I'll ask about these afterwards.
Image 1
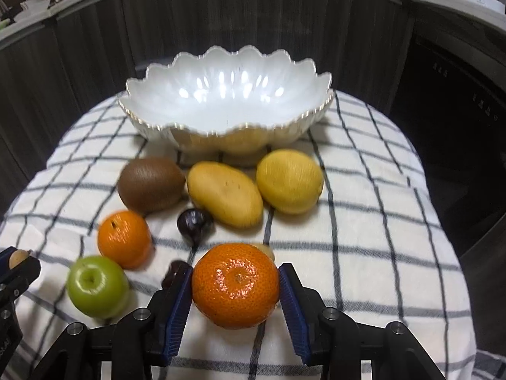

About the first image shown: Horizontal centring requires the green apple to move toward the right.
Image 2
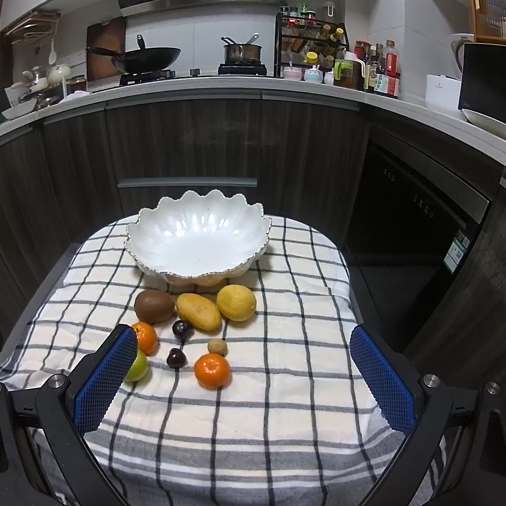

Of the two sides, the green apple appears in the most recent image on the left.
